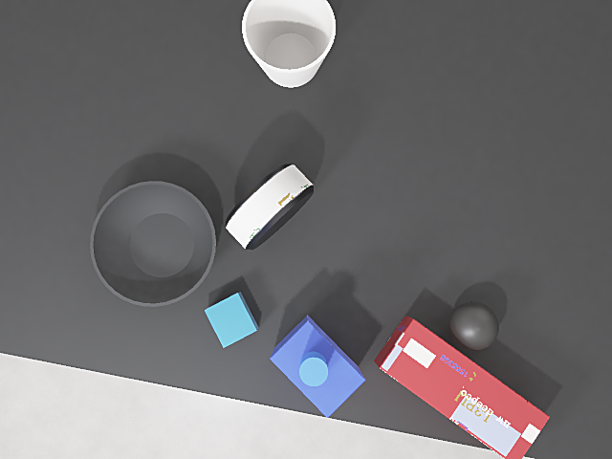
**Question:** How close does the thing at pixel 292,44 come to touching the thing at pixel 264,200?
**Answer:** 7.8 cm

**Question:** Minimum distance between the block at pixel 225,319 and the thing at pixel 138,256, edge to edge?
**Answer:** 2.1 cm

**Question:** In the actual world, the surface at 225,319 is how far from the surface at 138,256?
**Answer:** 10.8 cm

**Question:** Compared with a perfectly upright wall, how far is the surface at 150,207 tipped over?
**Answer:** 52 deg

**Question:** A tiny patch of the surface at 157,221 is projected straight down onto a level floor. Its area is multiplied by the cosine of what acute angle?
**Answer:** 1 deg

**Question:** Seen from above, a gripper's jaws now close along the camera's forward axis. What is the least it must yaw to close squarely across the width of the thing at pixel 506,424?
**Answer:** 36 deg

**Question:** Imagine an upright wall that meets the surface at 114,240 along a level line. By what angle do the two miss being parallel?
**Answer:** 44 deg

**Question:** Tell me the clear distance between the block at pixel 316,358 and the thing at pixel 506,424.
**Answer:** 1.6 cm

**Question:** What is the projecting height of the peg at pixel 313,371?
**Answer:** 3.6 cm

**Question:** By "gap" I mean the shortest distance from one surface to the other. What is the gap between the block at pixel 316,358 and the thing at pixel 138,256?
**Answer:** 9.1 cm

